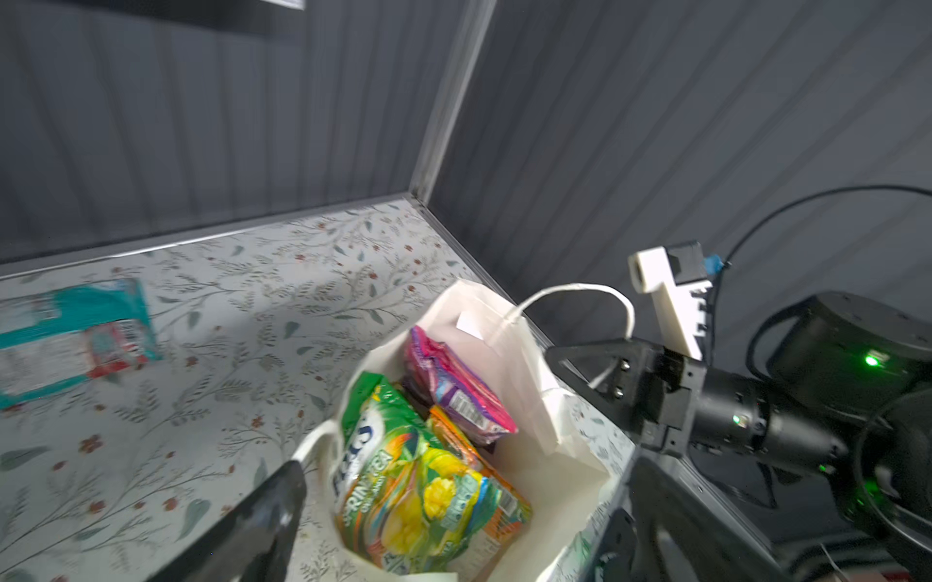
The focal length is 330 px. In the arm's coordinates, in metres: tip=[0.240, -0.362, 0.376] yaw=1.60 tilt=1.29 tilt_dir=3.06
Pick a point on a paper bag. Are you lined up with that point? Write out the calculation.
Paper bag: at (545, 459)
Spot straight below the gripper: below the image
Gap right in the image ≈ 0.147 m
Gap up in the image ≈ 0.084 m
Image right, in the arm's axes = (cos(yaw), sin(yaw)) = (cos(1.60), sin(1.60)) = (-0.029, 1.000)
Image up, in the arm's axes = (-sin(yaw), cos(yaw)) = (-1.000, -0.029)
Move = gap right × image right + gap up × image up = 0.147 × (-0.029, 1.000) + 0.084 × (-1.000, -0.029) = (-0.088, 0.145) m
Target = tip + move = (0.240, -0.362) + (-0.088, 0.145) = (0.152, -0.217) m
Distance to move = √((-0.088)² + 0.145²) = 0.170 m
Lined up (within 0.02 m)? 0.170 ≥ 0.02, so no
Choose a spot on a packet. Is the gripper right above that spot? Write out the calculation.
Packet: at (444, 382)
Spot straight below the gripper: below the image
Gap right in the image ≈ 0.042 m
Gap up in the image ≈ 0.124 m
Image right, in the arm's axes = (cos(yaw), sin(yaw)) = (cos(1.60), sin(1.60)) = (-0.029, 1.000)
Image up, in the arm's axes = (-sin(yaw), cos(yaw)) = (-1.000, -0.029)
Move = gap right × image right + gap up × image up = 0.042 × (-0.029, 1.000) + 0.124 × (-1.000, -0.029) = (-0.125, 0.038) m
Target = tip + move = (0.240, -0.362) + (-0.125, 0.038) = (0.115, -0.324) m
Distance to move = √((-0.125)² + 0.038²) = 0.131 m
Lined up (within 0.02 m)? 0.131 ≥ 0.02, so no
